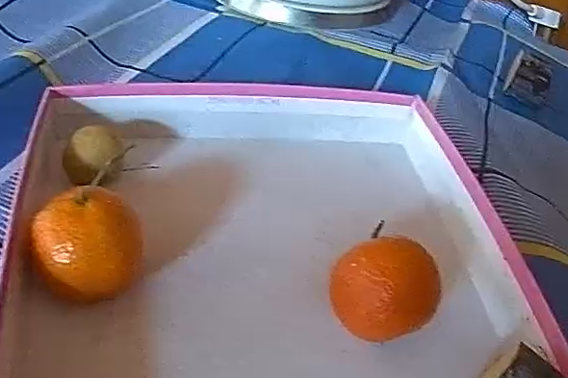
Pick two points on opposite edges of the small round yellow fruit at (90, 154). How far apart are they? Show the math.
True span ≈ 2.6 cm
Opposite edges: (63, 154), (123, 154)
Span in pixels = 123 − 63 = 60 px
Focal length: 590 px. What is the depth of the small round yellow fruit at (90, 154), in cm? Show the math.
Distance from the camera = focal length × true span ÷ span in pixels = 590 × 2.6 ÷ 60 = 25.6 cm
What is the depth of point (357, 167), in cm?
28.3
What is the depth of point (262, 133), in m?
0.289
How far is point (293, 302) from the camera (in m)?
0.222
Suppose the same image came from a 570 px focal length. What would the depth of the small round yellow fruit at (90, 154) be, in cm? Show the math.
Distance from the camera = focal length × true span ÷ span in pixels = 570 × 2.6 ÷ 60 = 24.7 cm
